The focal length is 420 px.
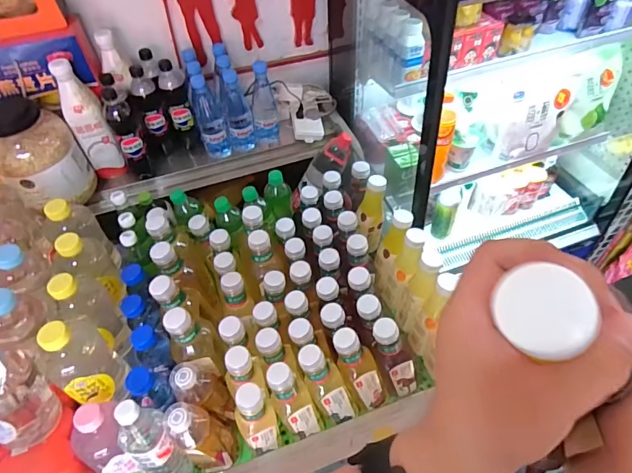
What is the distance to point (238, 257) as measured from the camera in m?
0.961

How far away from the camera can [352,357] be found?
0.715 metres

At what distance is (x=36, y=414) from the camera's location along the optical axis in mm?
671

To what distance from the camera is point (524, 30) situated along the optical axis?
1010 millimetres

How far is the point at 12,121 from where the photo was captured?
88.1 cm

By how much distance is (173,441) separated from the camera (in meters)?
0.661

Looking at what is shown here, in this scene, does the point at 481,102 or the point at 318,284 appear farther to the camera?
the point at 481,102

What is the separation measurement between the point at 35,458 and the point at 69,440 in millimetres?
61

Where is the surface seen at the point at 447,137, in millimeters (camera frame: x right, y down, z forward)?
(323, -243, 1040)

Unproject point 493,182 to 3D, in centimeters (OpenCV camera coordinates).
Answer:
(54.9, -16.7, 130.7)

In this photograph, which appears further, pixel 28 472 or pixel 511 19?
pixel 511 19

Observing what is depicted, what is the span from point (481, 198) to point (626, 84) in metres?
0.532

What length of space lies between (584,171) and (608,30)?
48.0cm

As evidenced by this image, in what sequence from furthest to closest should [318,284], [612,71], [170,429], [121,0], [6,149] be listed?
1. [612,71]
2. [121,0]
3. [6,149]
4. [318,284]
5. [170,429]

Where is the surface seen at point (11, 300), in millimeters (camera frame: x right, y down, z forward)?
(-460, 97, 645)

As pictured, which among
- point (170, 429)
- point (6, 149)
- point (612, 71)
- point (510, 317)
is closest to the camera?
point (510, 317)

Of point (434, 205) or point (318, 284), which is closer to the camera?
point (318, 284)

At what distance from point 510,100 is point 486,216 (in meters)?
0.424

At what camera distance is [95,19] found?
102.5 centimetres

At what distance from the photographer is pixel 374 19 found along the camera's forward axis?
0.973 meters

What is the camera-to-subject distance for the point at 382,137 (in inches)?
43.80

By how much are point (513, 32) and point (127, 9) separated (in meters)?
0.937

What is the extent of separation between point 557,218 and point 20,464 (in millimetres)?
1569
